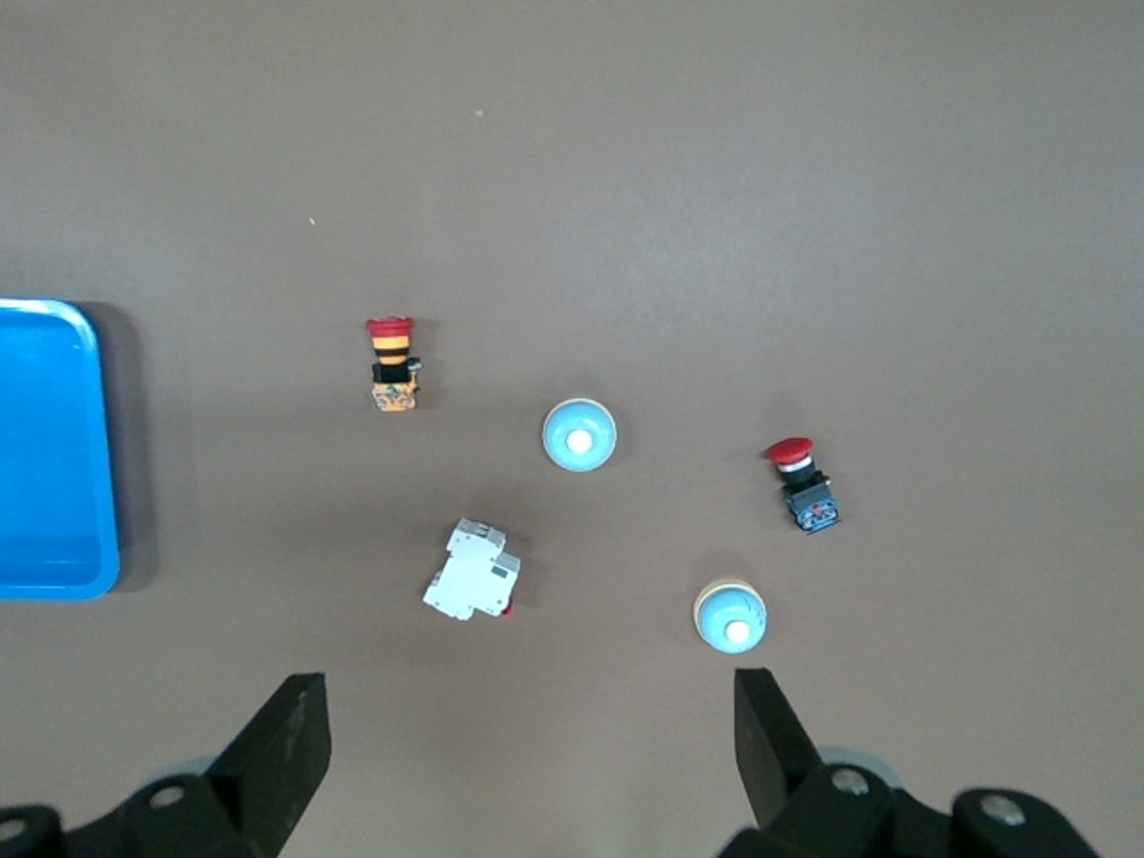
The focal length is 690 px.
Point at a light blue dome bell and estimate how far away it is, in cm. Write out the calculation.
Pixel: (578, 428)
Edges: (542, 435), (615, 435)
Size in pixels = 615 − 542 = 73 px
Real size ≈ 6.2 cm
Distance from the camera = focal length × real size / size in pixels = 690 × 6.2 / 73 = 58.6 cm
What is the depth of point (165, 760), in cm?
67.2
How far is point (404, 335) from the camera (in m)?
0.574
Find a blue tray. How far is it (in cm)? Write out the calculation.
Pixel: (58, 508)
Edges: (59, 302), (59, 599)
Size in pixels = 599 − 302 = 297 px
Real size ≈ 26.1 cm
Distance from the camera = focal length × real size / size in pixels = 690 × 26.1 / 297 = 60.6 cm
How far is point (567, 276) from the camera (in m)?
0.589
